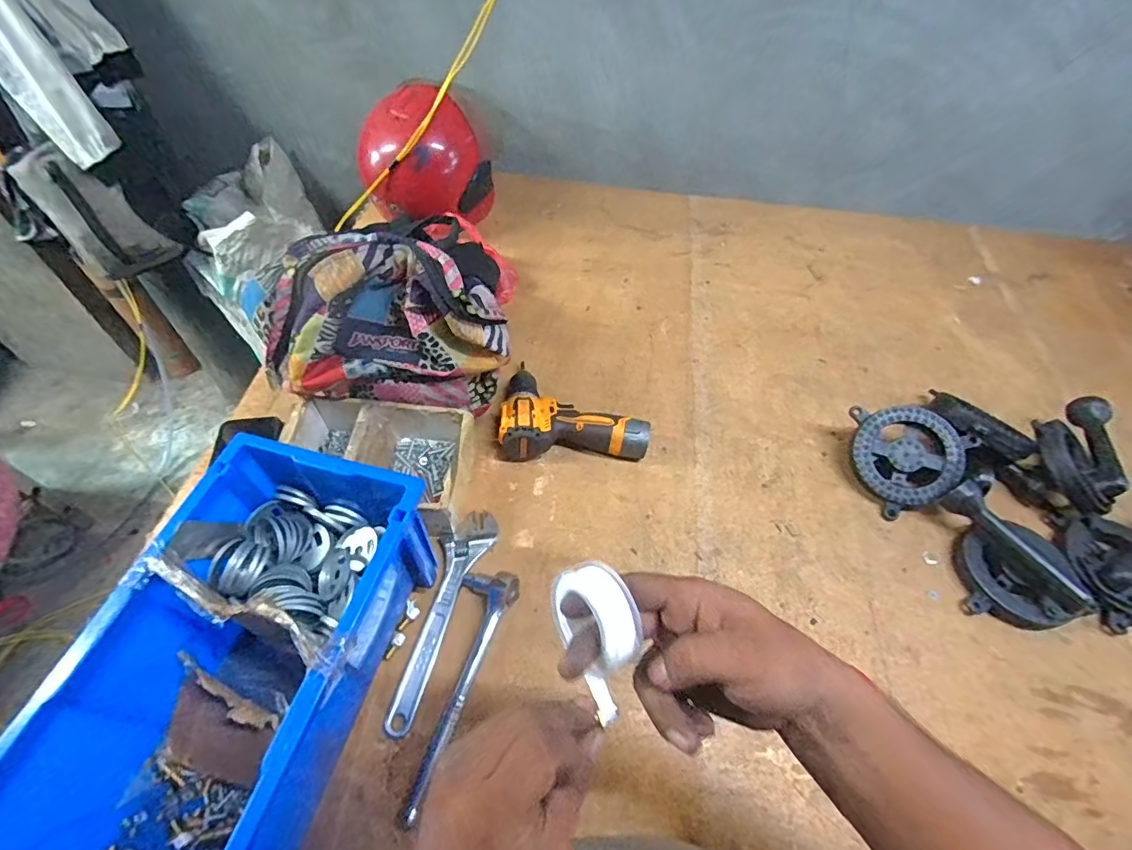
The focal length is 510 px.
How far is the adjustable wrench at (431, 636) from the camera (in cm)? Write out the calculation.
Edge pixels: (441, 511), (400, 739)
Real size across the line of sight ≈ 26.8 cm
Size in pixels = √((441 − 400)² + (739 − 511)²) = 232 px
Depth = focal length × real size ÷ size in pixels = 510 × 26.8 ÷ 232 = 58.9 cm
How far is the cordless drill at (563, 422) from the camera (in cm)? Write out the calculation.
Edge pixels: (503, 392), (643, 458)
Real size across the line of sight ≈ 22.5 cm
Size in pixels = √((643 − 503)² + (458 − 392)²) = 155 px
Depth = focal length × real size ÷ size in pixels = 510 × 22.5 ÷ 155 = 74.0 cm
